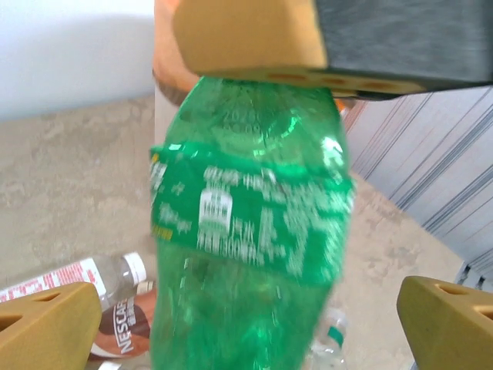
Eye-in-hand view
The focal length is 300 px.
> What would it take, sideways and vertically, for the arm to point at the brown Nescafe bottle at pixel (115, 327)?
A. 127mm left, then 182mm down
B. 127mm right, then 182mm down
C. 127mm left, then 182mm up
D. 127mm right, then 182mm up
A
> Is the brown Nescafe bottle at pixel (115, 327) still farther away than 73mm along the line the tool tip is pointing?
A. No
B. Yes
B
